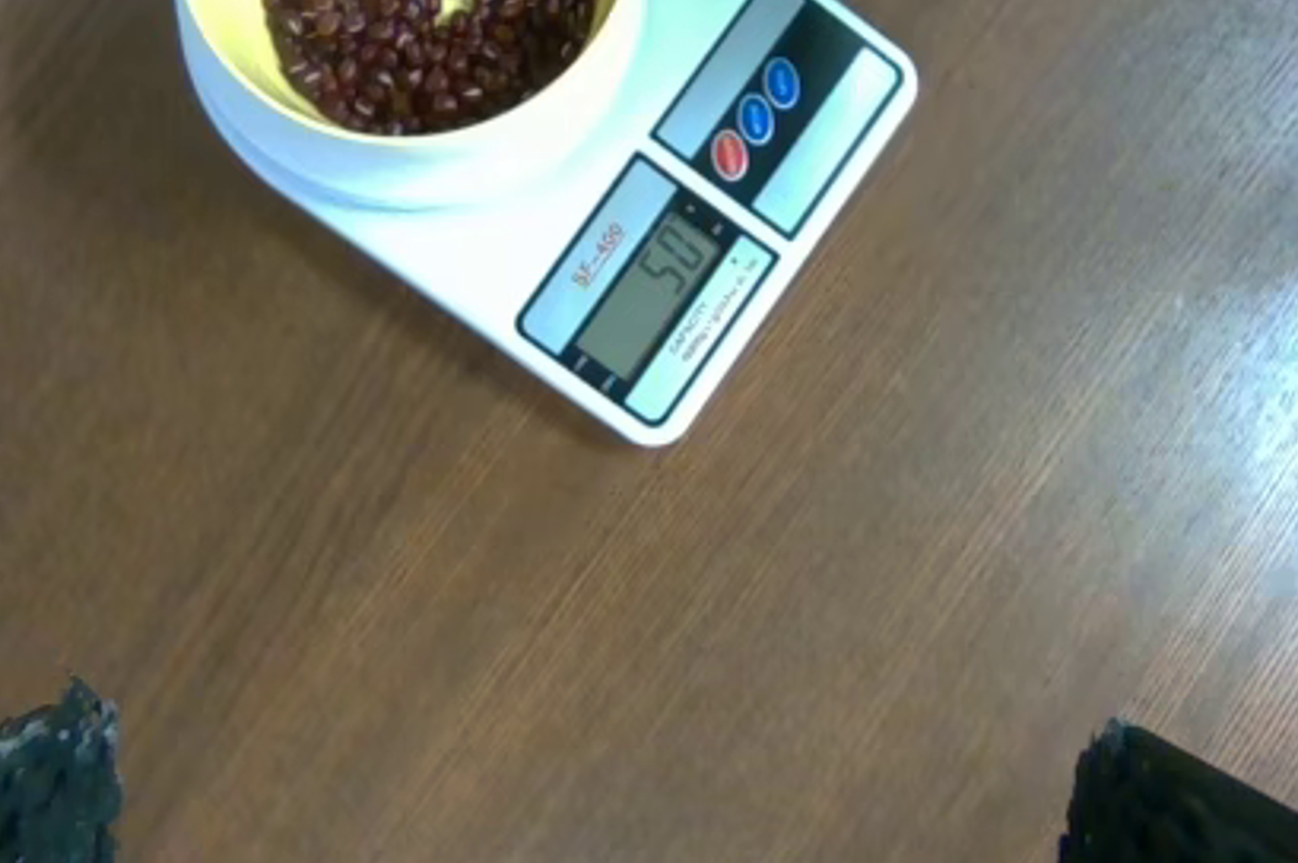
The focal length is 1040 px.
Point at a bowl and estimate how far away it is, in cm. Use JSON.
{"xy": [436, 179], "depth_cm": 29.5}
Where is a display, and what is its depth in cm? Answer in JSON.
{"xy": [655, 290], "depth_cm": 31.9}
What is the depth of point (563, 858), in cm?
32.0
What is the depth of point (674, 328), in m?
0.32
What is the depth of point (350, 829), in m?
0.32
